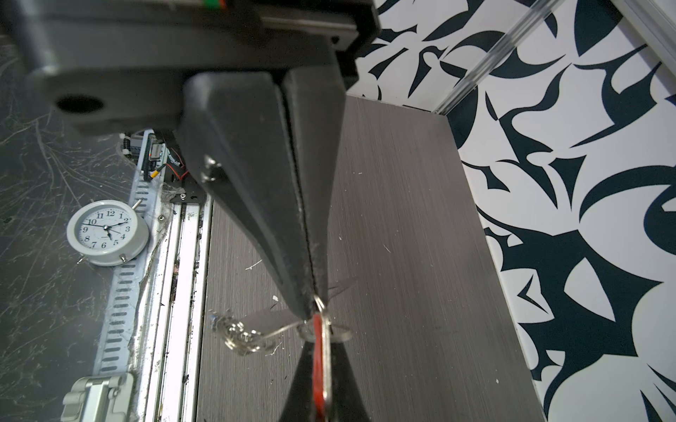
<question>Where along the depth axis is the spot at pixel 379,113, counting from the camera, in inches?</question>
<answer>27.9 inches</answer>
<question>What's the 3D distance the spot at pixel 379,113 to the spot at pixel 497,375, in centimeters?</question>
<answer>68.2 centimeters</answer>
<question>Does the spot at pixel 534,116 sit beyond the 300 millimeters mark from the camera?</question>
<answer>yes</answer>
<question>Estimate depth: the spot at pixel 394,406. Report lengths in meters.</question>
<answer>0.431 meters</answer>
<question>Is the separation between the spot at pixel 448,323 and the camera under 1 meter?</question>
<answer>yes</answer>
